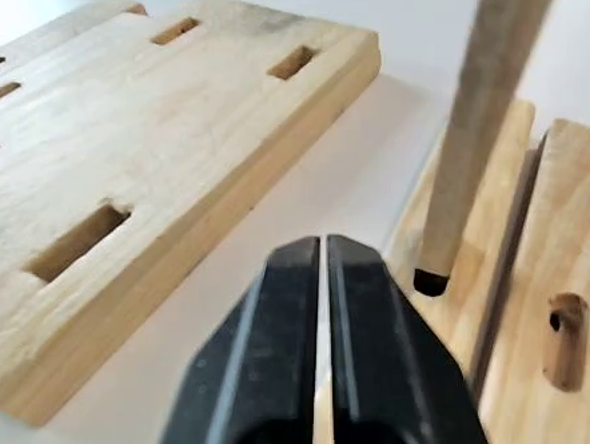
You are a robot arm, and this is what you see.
How much distance separates the camera from the point at 30,43? Give it in m. Number only. 0.254
Checking: how far is the point at 118,320 from my camera right now? Give it in m. Number only. 0.140
Guess how far the point at 136,87 is from the lens. Give it in m. Number only. 0.209
From the camera, how far is the point at 195,75? Give it in m. Number only. 0.212
Is the point at 541,413 located more distant from the camera compared to the point at 345,110? Answer yes or no. No.
